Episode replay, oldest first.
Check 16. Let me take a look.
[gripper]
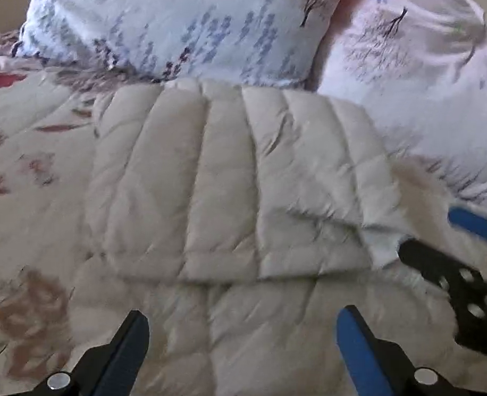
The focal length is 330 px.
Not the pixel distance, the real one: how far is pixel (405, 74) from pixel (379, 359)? 41.9 cm
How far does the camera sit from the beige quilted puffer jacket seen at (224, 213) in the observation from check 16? Roughly 19.6 cm.
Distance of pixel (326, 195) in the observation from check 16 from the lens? 22.4 cm, roughly.
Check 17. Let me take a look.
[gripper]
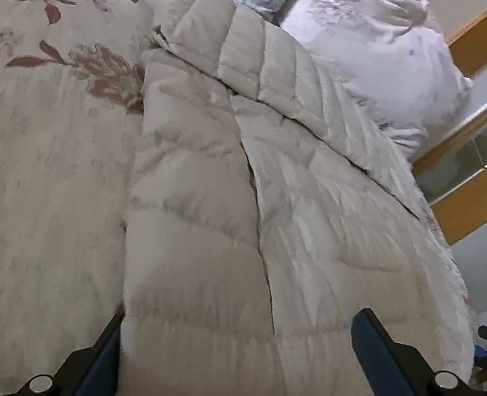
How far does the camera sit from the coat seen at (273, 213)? The camera is 19.1 cm from the coat seen at (273, 213).
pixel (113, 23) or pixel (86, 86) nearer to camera Pixel (86, 86) sits closer.
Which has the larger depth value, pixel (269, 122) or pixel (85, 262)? Pixel (269, 122) is farther.
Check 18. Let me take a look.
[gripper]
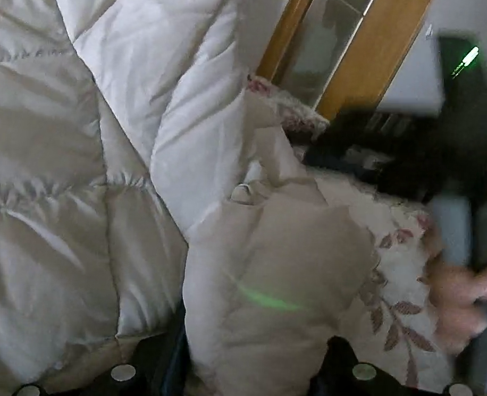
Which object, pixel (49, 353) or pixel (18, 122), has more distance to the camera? Pixel (18, 122) sits farther back.
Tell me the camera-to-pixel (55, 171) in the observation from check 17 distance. Pixel (55, 171) in the observation from check 17 sits about 12.9 cm away.
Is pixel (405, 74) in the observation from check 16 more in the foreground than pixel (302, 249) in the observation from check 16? No.
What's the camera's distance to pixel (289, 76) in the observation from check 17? 31.2 cm.
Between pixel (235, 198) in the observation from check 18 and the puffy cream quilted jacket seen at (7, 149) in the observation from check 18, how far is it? ~9.3 cm
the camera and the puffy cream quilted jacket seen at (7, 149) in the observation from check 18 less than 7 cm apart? No.
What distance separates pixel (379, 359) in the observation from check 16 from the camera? 7.7 cm from the camera.
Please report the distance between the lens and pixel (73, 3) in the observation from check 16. 29.9 cm.
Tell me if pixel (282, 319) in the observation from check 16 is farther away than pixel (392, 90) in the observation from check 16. No.
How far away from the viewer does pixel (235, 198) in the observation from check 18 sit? Estimated at 11.1 cm.
